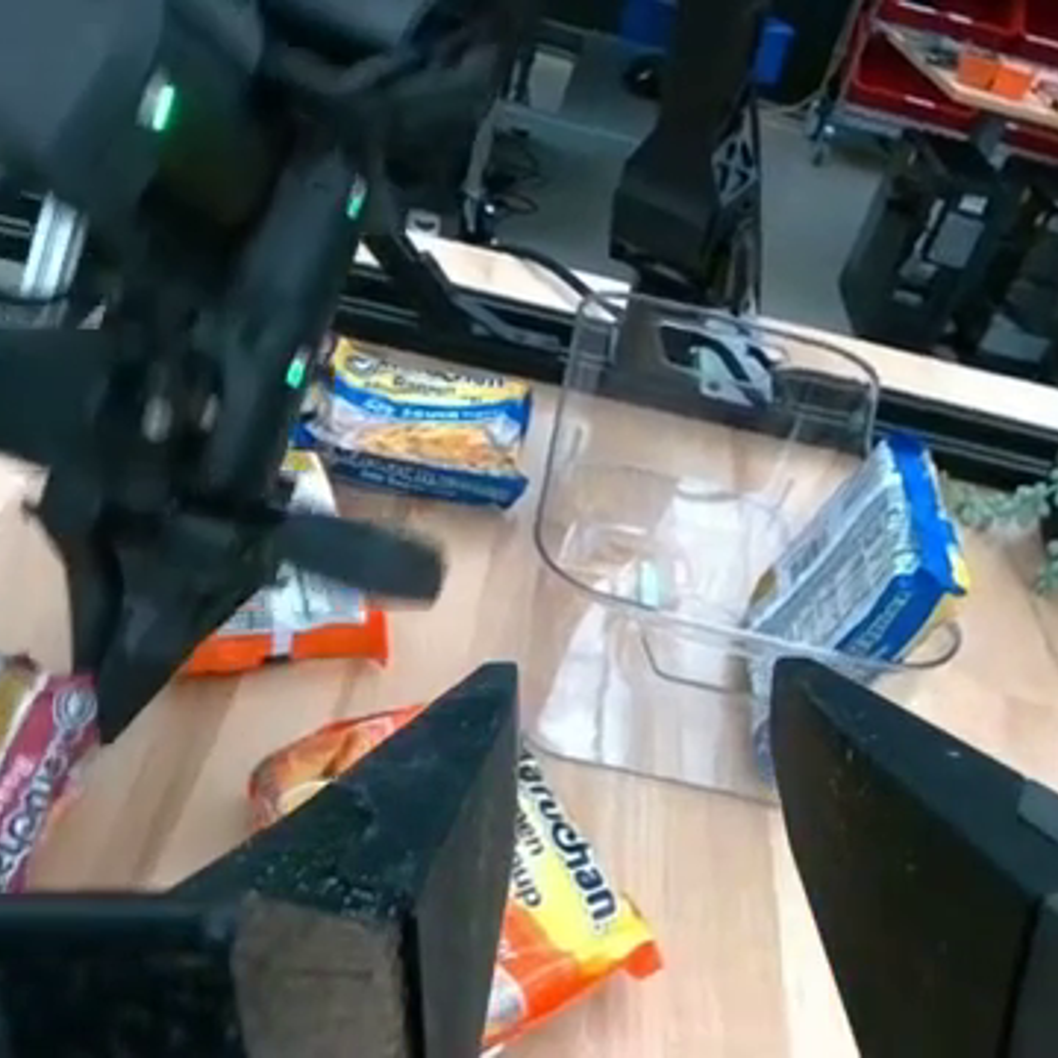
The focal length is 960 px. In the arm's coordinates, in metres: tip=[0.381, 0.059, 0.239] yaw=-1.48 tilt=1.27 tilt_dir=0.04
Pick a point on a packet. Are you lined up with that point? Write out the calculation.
Packet: at (577, 936)
Going straight down, the gripper lands: below the picture
Error right in the picture ≈ 0.036 m
Error up in the picture ≈ 0.093 m
Picture right, in the arm's axes = (cos(yaw), sin(yaw)) = (cos(-1.48), sin(-1.48)) = (0.091, -0.996)
Picture up, in the arm's axes = (-sin(yaw), cos(yaw)) = (0.996, 0.091)
Move = error right · picture right + error up · picture up = 0.036 · (0.091, -0.996) + 0.093 · (0.996, 0.091) = (0.096, -0.027) m
Target = tip + move = (0.381, 0.059) + (0.096, -0.027) = (0.477, 0.032) m
Length of the move = √(0.096² + (-0.027)²) = 0.100 m
Lined up (within 0.02 m)? 0.100 ≥ 0.02, so no
